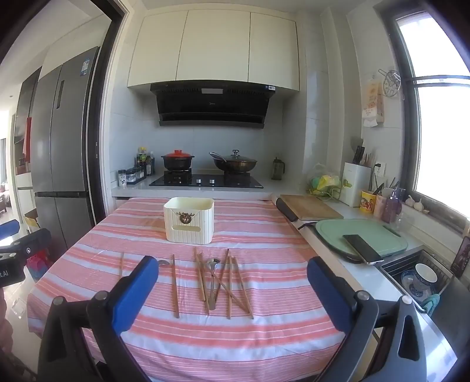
Q1. To narrow the gap between the metal spoon @ (213, 261) and the phone @ (363, 248) by nudging only the phone @ (363, 248), which side of the phone @ (363, 248) do you touch, left or right, in the camera's view?
A1. right

Q2. Is a left pan the correct fix for the phone @ (363, 248) being off-centre?
A2. no

